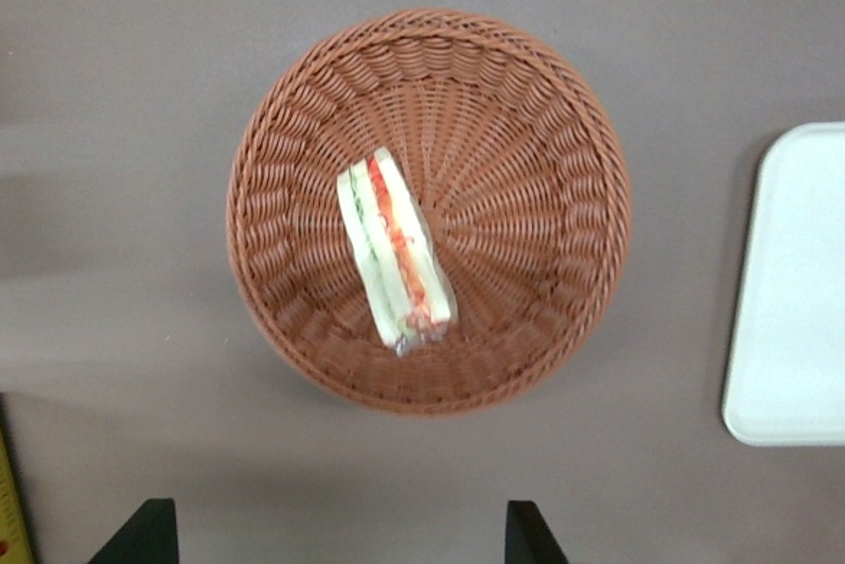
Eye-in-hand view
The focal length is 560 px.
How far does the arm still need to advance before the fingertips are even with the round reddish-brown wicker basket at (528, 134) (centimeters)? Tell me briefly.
28.8 cm.
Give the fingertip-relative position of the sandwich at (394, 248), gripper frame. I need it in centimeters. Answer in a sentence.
I'd say 1.8 cm right, 7.0 cm up and 22.0 cm forward.
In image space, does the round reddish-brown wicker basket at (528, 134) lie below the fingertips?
No.
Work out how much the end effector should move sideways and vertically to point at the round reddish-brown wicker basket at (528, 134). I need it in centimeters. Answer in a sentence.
That's 12.1 cm right and 15.4 cm up.
